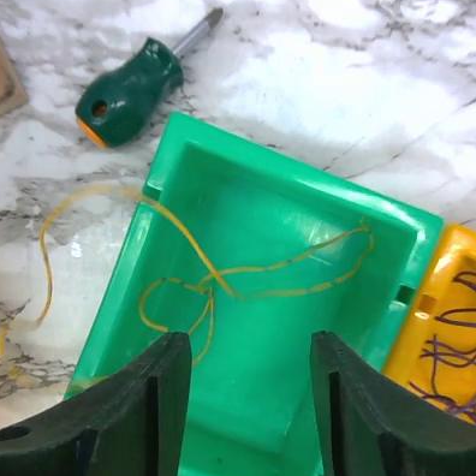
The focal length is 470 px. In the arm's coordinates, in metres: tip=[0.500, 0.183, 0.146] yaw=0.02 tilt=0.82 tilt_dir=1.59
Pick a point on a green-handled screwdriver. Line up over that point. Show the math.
Green-handled screwdriver: pixel (135, 90)
Spot straight below the gripper: (258, 302)
Error right in the image ≈ -0.059 m
Error up in the image ≈ 0.110 m
Image right, in the arm's axes = (cos(yaw), sin(yaw)) = (cos(0.02), sin(0.02)) = (1.000, 0.020)
Image up, in the arm's axes = (-sin(yaw), cos(yaw)) = (-0.020, 1.000)
Move = error right * image right + error up * image up = -0.059 * (1.000, 0.020) + 0.110 * (-0.020, 1.000) = (-0.061, 0.109) m
New position = tip + move = (0.500, 0.183) + (-0.061, 0.109) = (0.439, 0.292) m
Distance to move = sqrt((-0.061)^2 + 0.109^2) = 0.125 m
Lined up to begin with (within 0.02 m)? 0.125 >= 0.02, so no
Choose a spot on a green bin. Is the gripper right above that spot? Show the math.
Green bin: pixel (266, 219)
Spot straight below the gripper: (258, 302)
Error right in the image ≈ 0.006 m
Error up in the image ≈ 0.047 m
Image right, in the arm's axes = (cos(yaw), sin(yaw)) = (cos(0.02), sin(0.02)) = (1.000, 0.020)
Image up, in the arm's axes = (-sin(yaw), cos(yaw)) = (-0.020, 1.000)
Move = error right * image right + error up * image up = 0.006 * (1.000, 0.020) + 0.047 * (-0.020, 1.000) = (0.005, 0.047) m
New position = tip + move = (0.500, 0.183) + (0.005, 0.047) = (0.505, 0.230) m
Distance to move = sqrt(0.005^2 + 0.047^2) = 0.047 m
Lined up (within 0.02 m)? 0.047 >= 0.02, so no
